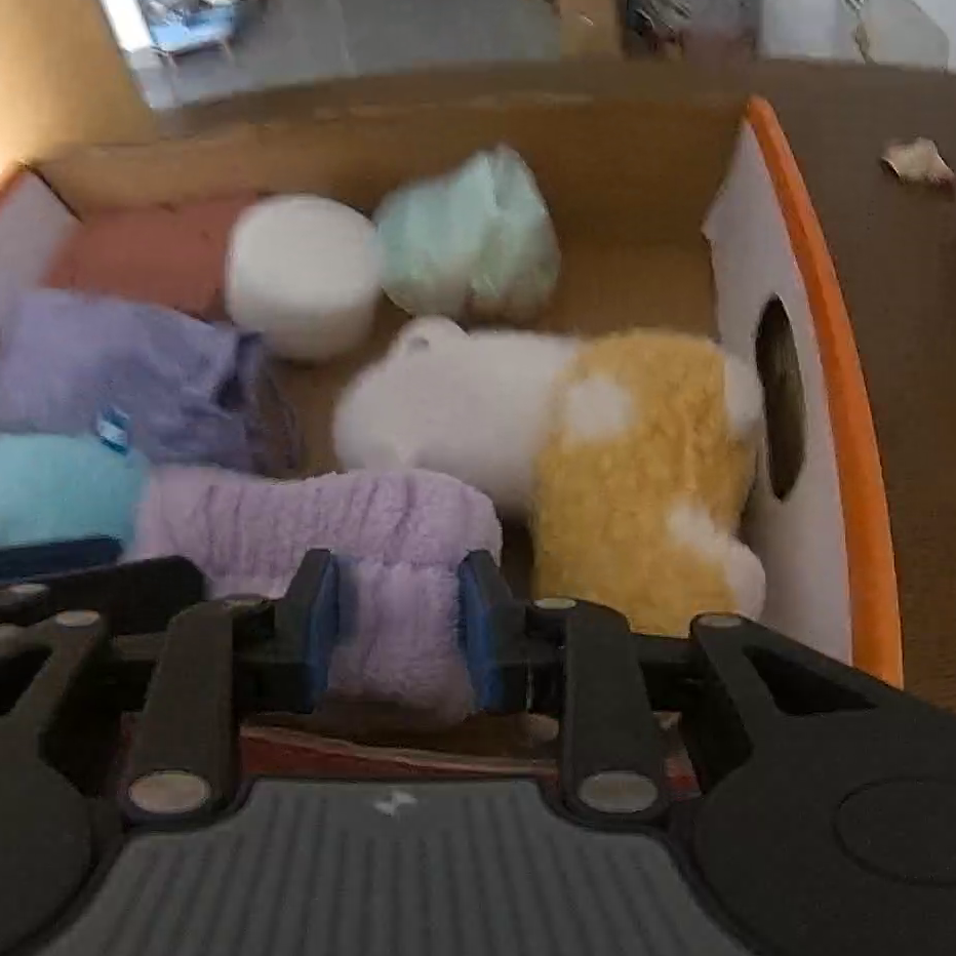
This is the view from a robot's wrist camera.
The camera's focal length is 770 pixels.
Input: With one ping from a sonar on the camera, would it pick up the echo off the white soft ball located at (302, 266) before the one off the plush animal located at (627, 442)?
Output: No.
Input: After the wrist spins the camera 180 degrees about its viewing axis, where does the white soft ball appear, left or right?
Output: Right.
Input: Dragging the mouse pointer from the white soft ball to the plush animal in this image, which way would it move, right or left?
Output: Right.
Input: If a function returns true when its first argument is farther from the camera, does `check(the white soft ball, the plush animal)` return true?
Output: Yes.
Input: The plush animal would fall on which page of a book spread, right or left, if the image is printed as-is?
Output: Right.
